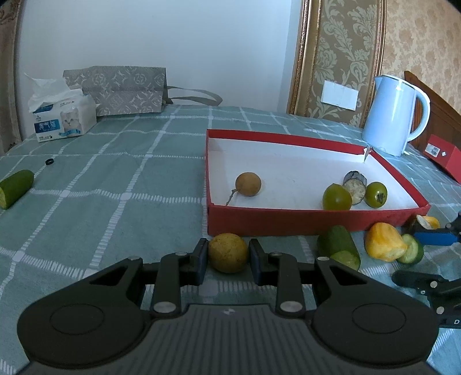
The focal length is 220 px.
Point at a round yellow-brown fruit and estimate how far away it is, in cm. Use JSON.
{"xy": [228, 253], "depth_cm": 13.6}
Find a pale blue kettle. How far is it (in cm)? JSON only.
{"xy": [394, 116], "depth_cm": 45.6}
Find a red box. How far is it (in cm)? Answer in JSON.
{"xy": [288, 221], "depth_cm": 17.9}
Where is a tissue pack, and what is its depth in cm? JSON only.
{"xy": [63, 118], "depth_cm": 31.8}
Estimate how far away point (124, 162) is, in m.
0.28
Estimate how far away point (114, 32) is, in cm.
55.2
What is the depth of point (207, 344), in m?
0.04
